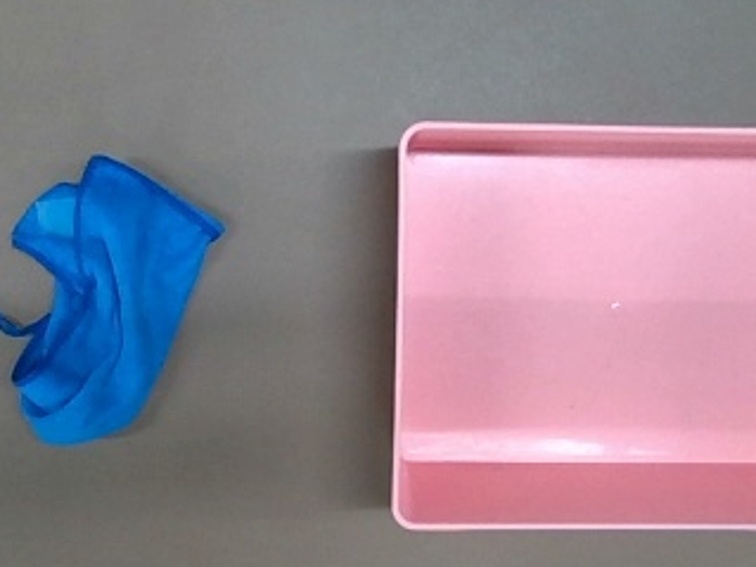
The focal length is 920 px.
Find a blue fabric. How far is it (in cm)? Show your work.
Location: (122, 245)
Edges: (21, 403), (157, 186)
Size in the image = √((157 - 21)² + (403 - 186)²) = 256 px
Real size ≈ 17.5 cm
Depth = focal length × real size / size in the image = 920 × 17.5 / 256 = 62.9 cm
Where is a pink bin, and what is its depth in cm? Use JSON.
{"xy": [669, 328], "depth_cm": 63.5}
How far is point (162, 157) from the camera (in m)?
0.62
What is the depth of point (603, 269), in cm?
62.9
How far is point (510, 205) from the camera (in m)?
0.62
